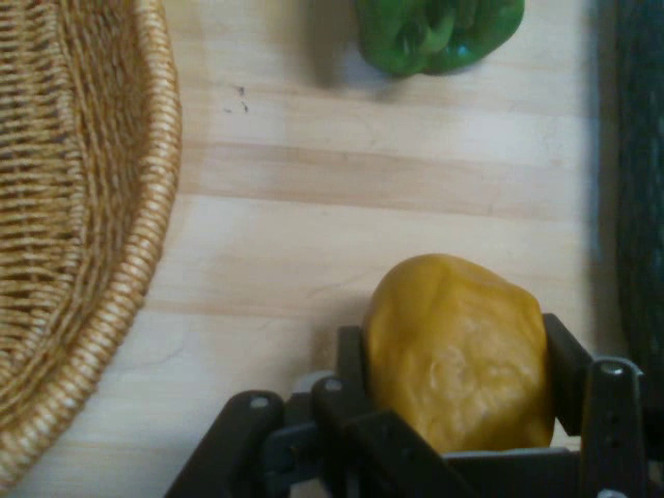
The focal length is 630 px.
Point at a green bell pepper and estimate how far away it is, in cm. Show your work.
Position in the image: (409, 36)
Opposite edges: (360, 37), (508, 37)
Size in pixels = 508 − 360 = 148 px
True size ≈ 5.8 cm
Distance = focal length × true size ÷ size in pixels = 630 × 5.8 ÷ 148 = 24.7 cm
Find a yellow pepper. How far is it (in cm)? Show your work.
Position in the image: (454, 337)
Opposite edges: (367, 359), (545, 346)
Size in pixels = √((545 − 367)² + (359 − 346)²) = 178 px
True size ≈ 4.5 cm
Distance = focal length × true size ÷ size in pixels = 630 × 4.5 ÷ 178 = 15.9 cm
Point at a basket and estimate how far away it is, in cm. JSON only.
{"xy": [90, 137], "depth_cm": 23.7}
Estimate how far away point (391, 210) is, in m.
0.251
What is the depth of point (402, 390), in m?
0.151
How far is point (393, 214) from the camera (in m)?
0.251
